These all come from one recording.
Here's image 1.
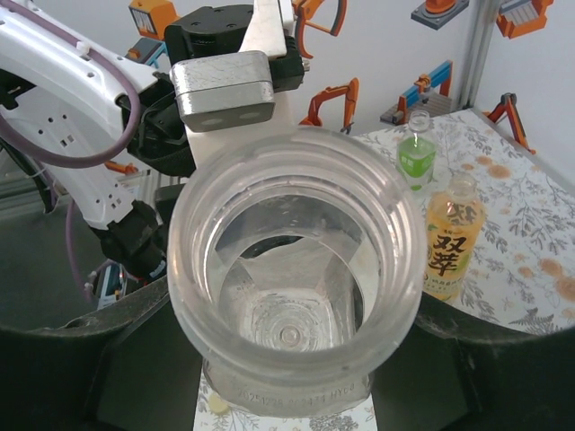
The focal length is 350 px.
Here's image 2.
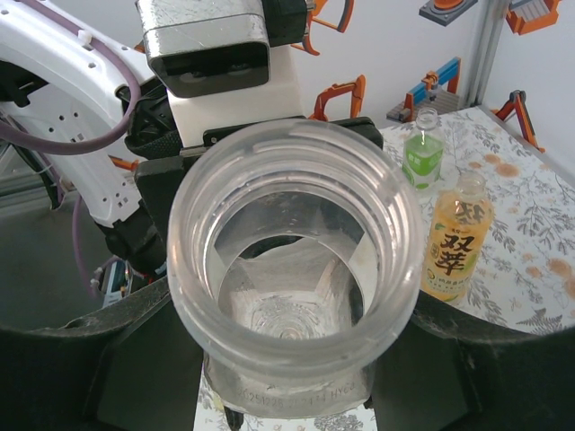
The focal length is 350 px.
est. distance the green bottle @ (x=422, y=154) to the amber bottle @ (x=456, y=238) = 9.0 in
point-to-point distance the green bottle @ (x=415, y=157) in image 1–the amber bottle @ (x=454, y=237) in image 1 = 9.1 in
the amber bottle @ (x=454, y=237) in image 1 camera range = 15.7 in
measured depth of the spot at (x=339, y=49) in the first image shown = 29.6 in
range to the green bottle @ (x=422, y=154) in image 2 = 23.1 in
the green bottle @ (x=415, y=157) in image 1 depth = 23.4 in
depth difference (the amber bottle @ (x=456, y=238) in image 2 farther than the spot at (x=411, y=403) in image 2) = 12.5 in
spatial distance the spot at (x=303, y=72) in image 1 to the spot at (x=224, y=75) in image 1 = 1.4 in
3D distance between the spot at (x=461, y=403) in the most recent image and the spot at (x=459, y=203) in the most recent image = 14.4 in
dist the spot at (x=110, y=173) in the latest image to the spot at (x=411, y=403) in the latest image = 20.3 in
